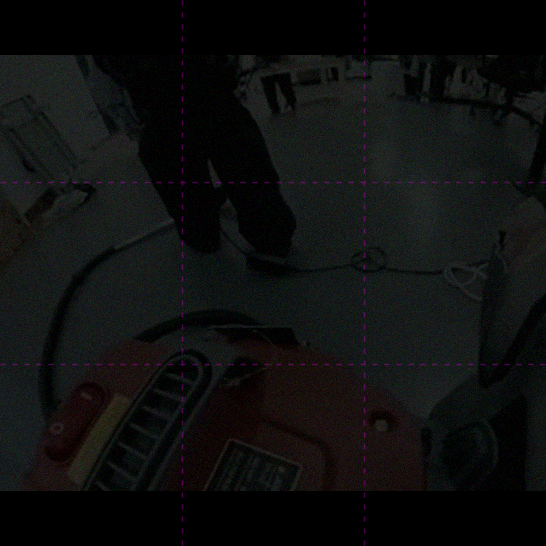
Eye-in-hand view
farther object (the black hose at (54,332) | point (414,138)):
point (414,138)
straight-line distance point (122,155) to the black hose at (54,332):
10 feet
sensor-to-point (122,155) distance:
11 feet
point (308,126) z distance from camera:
8 feet
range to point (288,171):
6 feet
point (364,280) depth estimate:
3 feet
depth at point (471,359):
2 feet
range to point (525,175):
5 feet
